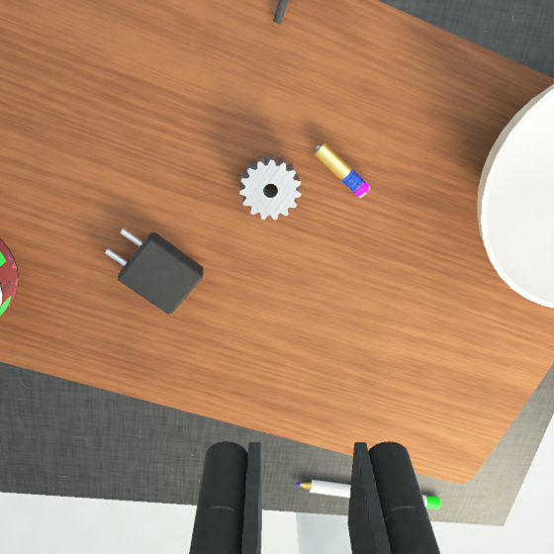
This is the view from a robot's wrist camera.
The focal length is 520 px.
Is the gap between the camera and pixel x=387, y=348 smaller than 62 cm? Yes.
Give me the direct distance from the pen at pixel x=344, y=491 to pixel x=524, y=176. 30.1 cm.
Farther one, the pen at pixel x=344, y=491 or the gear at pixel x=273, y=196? The pen.
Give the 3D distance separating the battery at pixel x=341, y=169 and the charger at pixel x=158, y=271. 14.1 cm.
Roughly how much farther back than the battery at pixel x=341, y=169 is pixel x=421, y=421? 10.4 cm.
